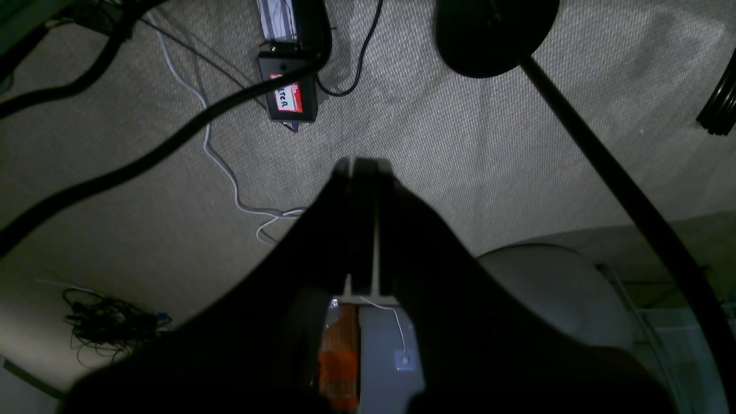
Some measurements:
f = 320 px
[request] camera to point (639, 149) distance pls
Reply in plain English.
[reply] Measured from the camera, point (639, 149) is 30.3 inches away.
[request] Depth estimate for point (530, 238), please. Reply in plain English.
[reply] From the lens, point (530, 238) is about 43.0 inches away.
[request] For this image, determine the depth of point (202, 95). Reply in plain English.
[reply] Seen from the camera, point (202, 95) lies at a depth of 27.0 inches.
[request] Looking at this photo, what's the depth of point (5, 207)? Reply in plain English.
[reply] Seen from the camera, point (5, 207) lies at a depth of 36.7 inches.
[request] How far into the scene is point (89, 336), counting from the camera? Reply in plain English.
[reply] The distance from the camera to point (89, 336) is 67.7 inches.
